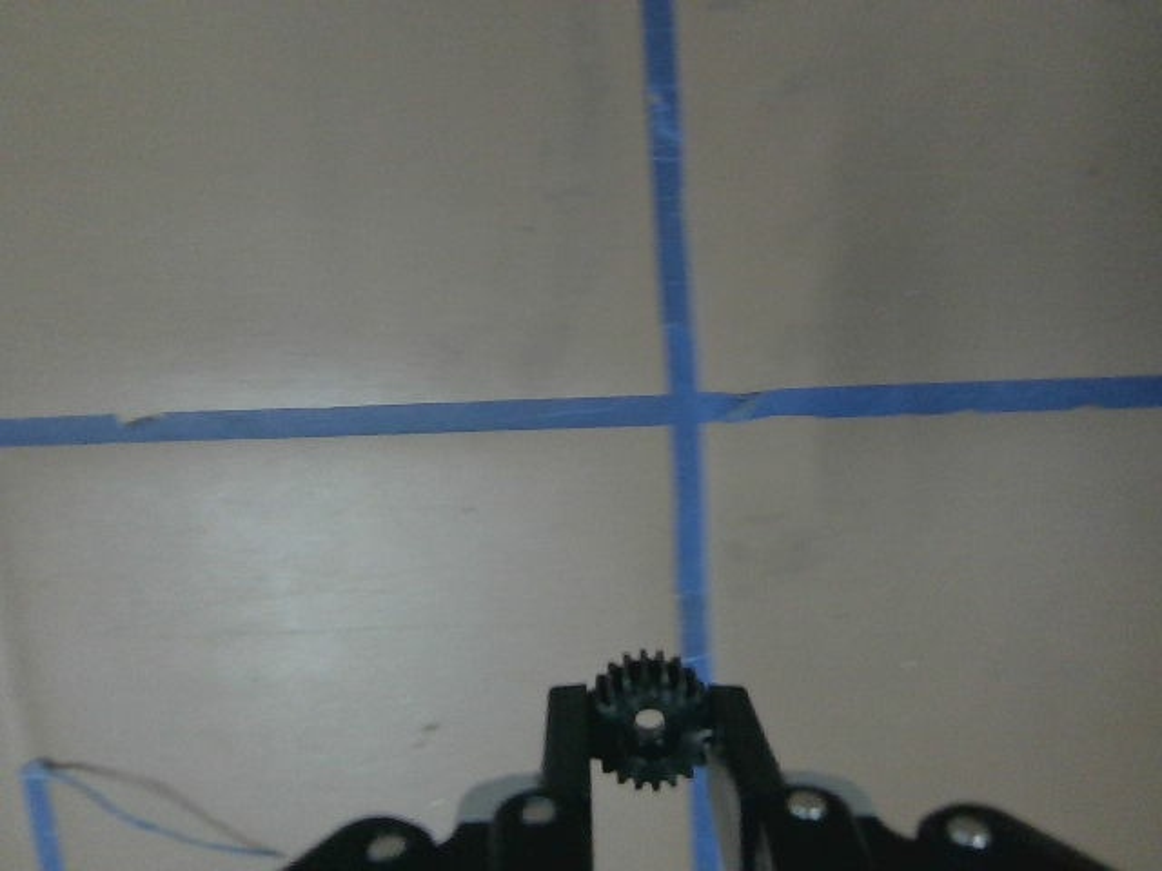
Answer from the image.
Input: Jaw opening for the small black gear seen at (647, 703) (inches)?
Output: That'd be about 0.8 inches.
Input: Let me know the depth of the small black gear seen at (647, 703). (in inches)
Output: Its depth is about 5.6 inches.
